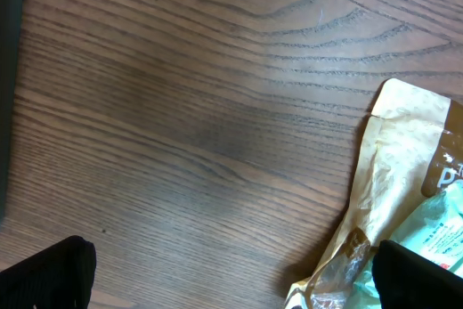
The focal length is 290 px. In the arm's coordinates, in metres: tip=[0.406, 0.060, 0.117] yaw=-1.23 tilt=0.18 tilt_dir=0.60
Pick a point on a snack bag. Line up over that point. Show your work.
Snack bag: at (434, 145)
Spot straight below the gripper: (236, 150)
Gap right in the image: about 0.131 m
Gap up in the image: about 0.012 m
Image right, in the arm's axes = (cos(yaw), sin(yaw)) = (cos(-1.23), sin(-1.23)) = (0.334, -0.942)
Image up, in the arm's axes = (-sin(yaw), cos(yaw)) = (0.942, 0.334)
Move = gap right * image right + gap up * image up = 0.131 * (0.334, -0.942) + 0.012 * (0.942, 0.334) = (0.055, -0.119) m
Target = tip + move = (0.406, 0.060) + (0.055, -0.119) = (0.461, -0.059) m
Length of the move = sqrt(0.055^2 + (-0.119)^2) = 0.131 m
Lined up to begin with (within 0.02 m)? 0.131 >= 0.02, so no
